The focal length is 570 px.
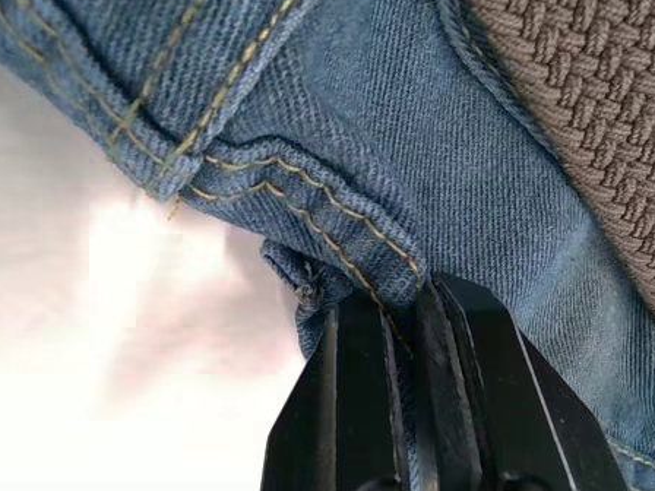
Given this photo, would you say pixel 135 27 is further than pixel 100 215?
No

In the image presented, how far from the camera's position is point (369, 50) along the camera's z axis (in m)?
0.087

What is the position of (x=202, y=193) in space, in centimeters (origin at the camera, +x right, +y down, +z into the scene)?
(-1.8, -0.8, 8.5)

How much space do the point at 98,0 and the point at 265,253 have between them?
0.044 m

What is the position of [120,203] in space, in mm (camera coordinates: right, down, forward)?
(-33, -7, 94)

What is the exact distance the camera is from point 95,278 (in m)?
0.099

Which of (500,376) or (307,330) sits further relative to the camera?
(307,330)

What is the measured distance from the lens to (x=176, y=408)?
11.0 centimetres

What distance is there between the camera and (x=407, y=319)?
0.286 ft

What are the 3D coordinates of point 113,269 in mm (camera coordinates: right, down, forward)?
(-36, 4, 99)

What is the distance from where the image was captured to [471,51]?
0.299ft

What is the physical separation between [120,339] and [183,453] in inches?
1.06

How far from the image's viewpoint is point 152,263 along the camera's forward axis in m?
0.100

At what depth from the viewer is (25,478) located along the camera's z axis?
0.342ft

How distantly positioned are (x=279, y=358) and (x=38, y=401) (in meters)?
0.042

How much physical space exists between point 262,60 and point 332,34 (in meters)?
0.013

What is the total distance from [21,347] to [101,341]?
0.041 feet

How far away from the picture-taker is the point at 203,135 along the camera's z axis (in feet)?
0.252

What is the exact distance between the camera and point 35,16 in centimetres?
7.1

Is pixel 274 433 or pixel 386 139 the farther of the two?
pixel 386 139

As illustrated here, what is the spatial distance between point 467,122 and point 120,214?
5.9 cm
